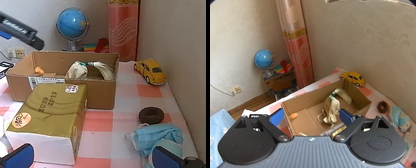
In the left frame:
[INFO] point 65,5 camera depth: 122.8 cm.
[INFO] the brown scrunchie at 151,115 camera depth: 31.7 cm.
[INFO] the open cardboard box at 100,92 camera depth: 33.4 cm.
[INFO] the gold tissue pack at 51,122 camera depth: 23.2 cm.
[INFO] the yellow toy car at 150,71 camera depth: 44.1 cm.
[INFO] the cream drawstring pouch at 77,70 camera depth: 38.3 cm.
